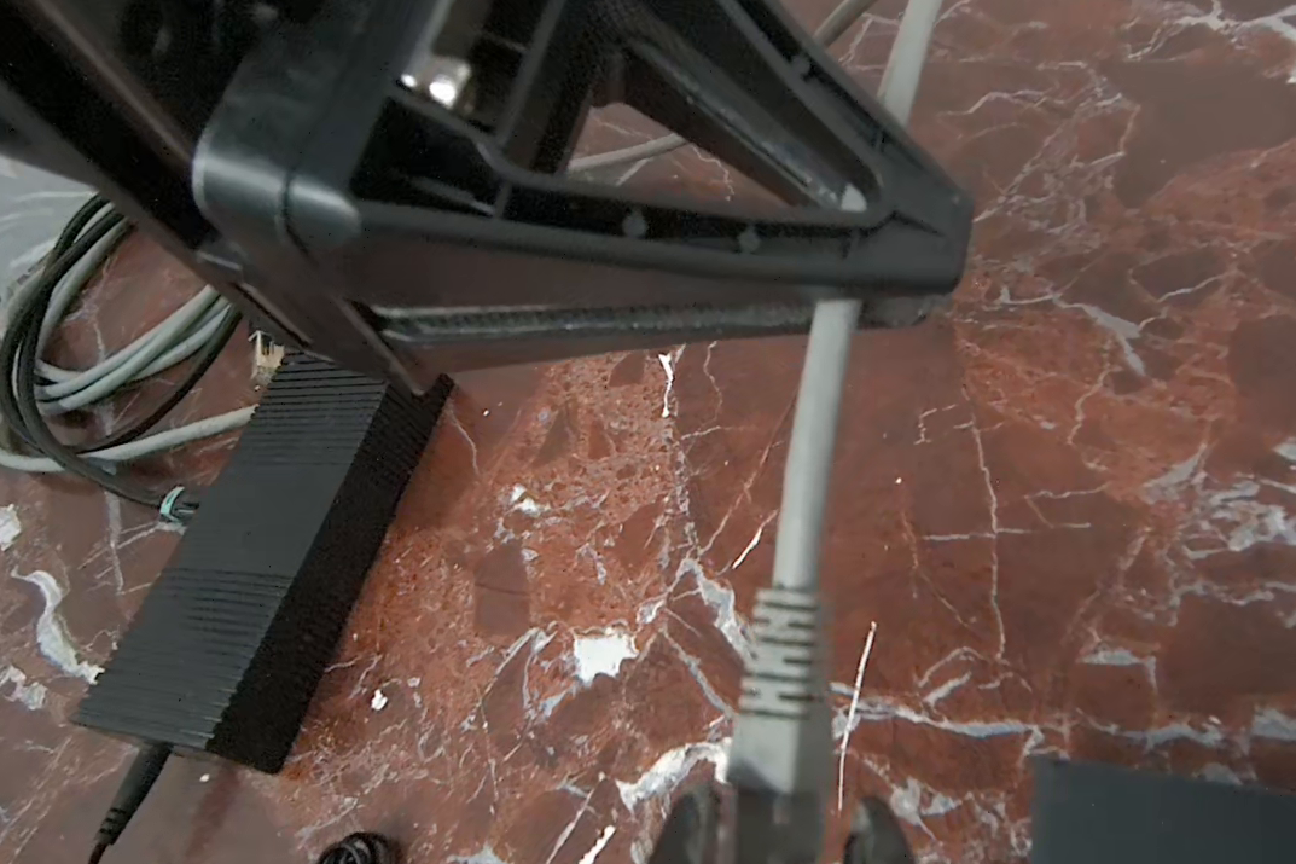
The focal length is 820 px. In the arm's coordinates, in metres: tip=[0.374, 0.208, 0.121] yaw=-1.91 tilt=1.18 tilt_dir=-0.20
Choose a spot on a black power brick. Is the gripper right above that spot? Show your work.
Black power brick: pixel (228, 644)
Where the gripper would land: (760, 833)
Error right in the picture ≈ -0.205 m
Error up in the picture ≈ 0.079 m
Picture right, in the arm's axes = (cos(yaw), sin(yaw)) = (cos(-1.91), sin(-1.91)) = (-0.333, -0.943)
Picture up, in the arm's axes = (-sin(yaw), cos(yaw)) = (0.943, -0.333)
Move = error right * picture right + error up * picture up = -0.205 * (-0.333, -0.943) + 0.079 * (0.943, -0.333) = (0.143, 0.167) m
New position = tip + move = (0.374, 0.208) + (0.143, 0.167) = (0.517, 0.375) m
Length of the move = sqrt(0.143^2 + 0.167^2) = 0.220 m
Lined up (within 0.02 m)? 0.220 >= 0.02, so no
